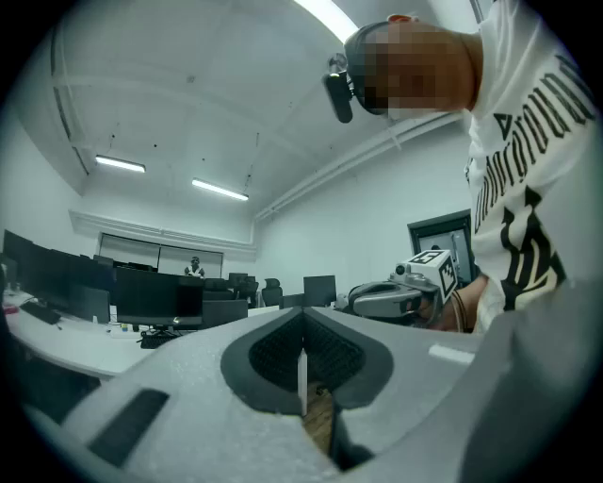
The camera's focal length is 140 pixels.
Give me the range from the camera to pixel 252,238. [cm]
409.4
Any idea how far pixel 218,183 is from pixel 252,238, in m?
1.794
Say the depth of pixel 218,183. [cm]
317.4
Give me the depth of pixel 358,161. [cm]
192.0
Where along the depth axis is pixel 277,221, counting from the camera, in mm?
3944
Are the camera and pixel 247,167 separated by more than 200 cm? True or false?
True.
